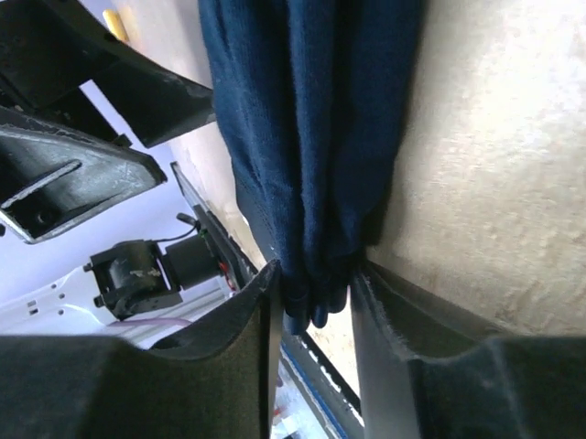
Looking at this photo, what's the depth of the spot at pixel column 569, row 286 in centimetres?
roughly 6.6 centimetres
depth from camera for the spot at pixel column 287, row 134
I need it in centimetres.
roughly 9.4 centimetres
Depth of the spot at pixel column 497, row 333 from the viewer in centimetres?
roughly 8.9 centimetres
Between the spot at pixel column 452, row 281 and the spot at pixel column 211, row 348, which is nearer the lens?
the spot at pixel column 211, row 348
